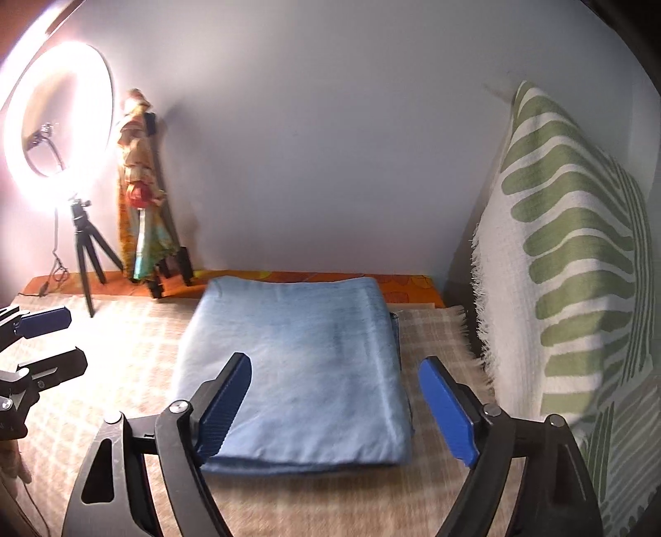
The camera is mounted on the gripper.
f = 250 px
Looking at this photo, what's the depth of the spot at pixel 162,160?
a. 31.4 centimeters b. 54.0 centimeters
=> a
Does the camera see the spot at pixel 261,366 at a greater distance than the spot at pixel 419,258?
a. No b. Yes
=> a
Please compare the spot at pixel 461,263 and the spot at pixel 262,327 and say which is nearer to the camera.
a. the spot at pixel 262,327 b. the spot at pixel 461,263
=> a
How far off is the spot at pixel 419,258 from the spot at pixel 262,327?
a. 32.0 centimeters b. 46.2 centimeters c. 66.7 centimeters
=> a
